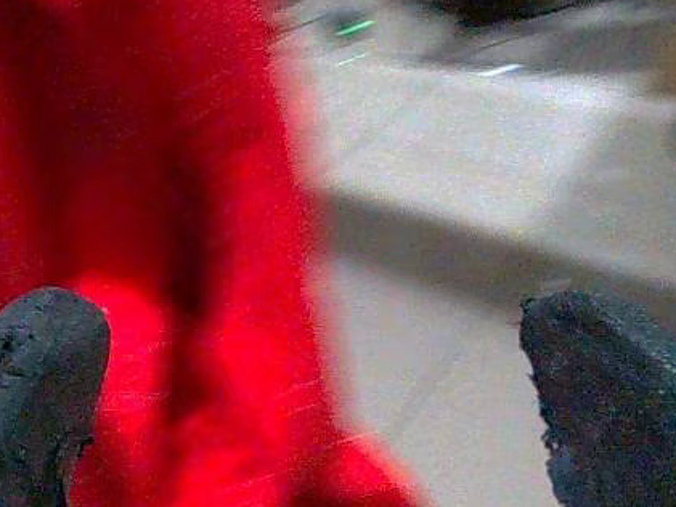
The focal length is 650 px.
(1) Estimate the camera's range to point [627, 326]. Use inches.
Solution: 3.3
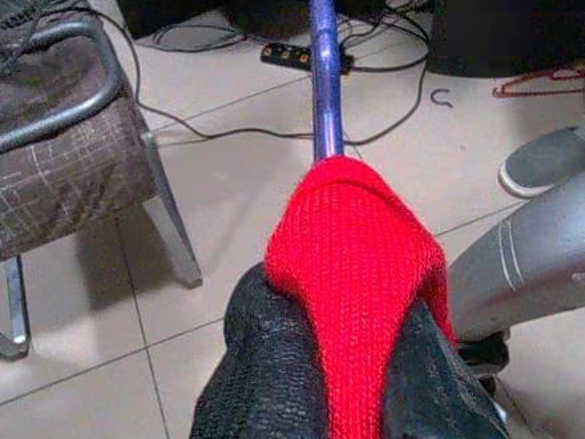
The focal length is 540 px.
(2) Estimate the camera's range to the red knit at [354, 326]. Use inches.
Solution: 2.5
